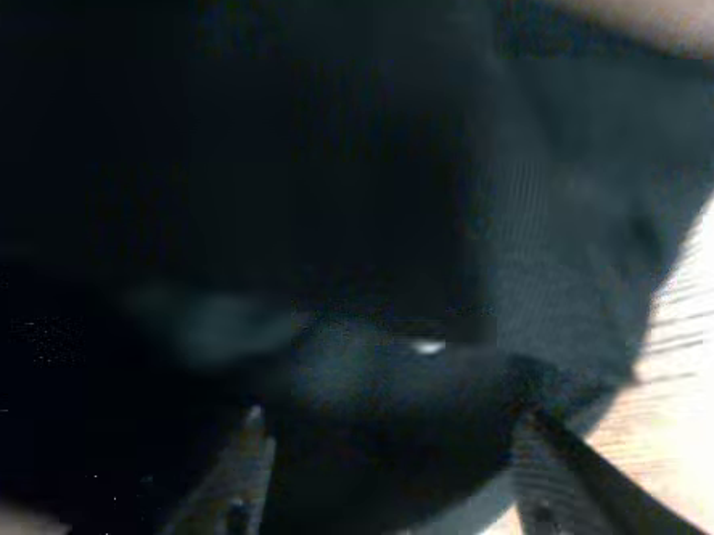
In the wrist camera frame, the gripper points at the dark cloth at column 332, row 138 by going up.
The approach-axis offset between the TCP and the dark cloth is 0.08 metres.
